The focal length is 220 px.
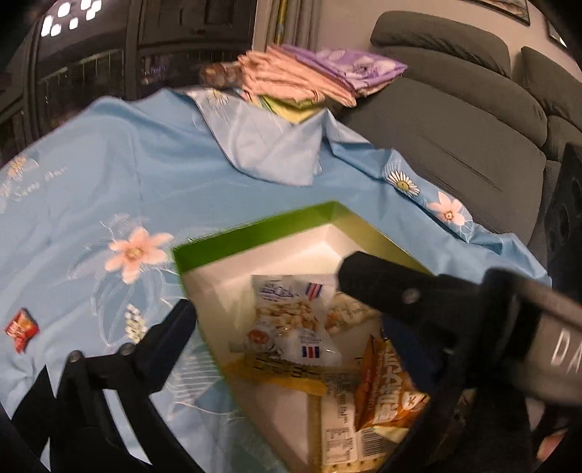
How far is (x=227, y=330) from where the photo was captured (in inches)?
7.49

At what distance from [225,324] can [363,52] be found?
835mm

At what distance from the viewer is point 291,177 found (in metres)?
0.431

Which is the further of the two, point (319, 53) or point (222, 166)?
point (319, 53)

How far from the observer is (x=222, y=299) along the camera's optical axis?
21.4 centimetres

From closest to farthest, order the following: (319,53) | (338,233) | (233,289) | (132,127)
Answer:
1. (233,289)
2. (338,233)
3. (132,127)
4. (319,53)

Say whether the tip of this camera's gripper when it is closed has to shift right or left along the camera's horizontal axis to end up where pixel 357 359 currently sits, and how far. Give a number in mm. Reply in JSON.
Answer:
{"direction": "right", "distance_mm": 56}

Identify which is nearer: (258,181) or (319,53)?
(258,181)

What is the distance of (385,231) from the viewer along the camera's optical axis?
34.4 centimetres

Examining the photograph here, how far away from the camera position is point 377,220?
363mm

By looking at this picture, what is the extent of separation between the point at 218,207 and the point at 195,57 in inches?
40.02

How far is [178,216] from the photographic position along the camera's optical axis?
1.044ft

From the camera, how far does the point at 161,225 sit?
0.297 meters

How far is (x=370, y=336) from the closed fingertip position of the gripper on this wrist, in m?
0.100

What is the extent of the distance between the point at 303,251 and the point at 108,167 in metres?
0.423

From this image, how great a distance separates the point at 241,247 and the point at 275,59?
511mm

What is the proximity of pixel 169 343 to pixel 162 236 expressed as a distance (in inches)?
9.84

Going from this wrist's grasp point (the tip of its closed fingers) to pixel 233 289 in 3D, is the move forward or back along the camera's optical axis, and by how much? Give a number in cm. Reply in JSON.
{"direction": "forward", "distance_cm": 9.5}

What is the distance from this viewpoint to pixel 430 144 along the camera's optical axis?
0.415 m

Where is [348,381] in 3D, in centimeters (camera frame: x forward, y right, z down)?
(14.5, 4.5, 11.3)

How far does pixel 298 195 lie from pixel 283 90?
0.904 feet

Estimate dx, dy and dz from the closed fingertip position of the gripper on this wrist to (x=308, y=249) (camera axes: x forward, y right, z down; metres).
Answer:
(0.150, 0.021, -0.020)

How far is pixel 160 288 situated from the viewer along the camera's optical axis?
217mm

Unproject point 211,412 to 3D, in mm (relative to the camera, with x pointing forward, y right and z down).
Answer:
(131, -64, 140)

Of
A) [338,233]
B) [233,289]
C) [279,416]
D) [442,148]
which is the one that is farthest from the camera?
[442,148]

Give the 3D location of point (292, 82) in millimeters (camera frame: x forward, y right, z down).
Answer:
(444, 2, -375)

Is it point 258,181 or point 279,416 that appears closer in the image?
point 279,416
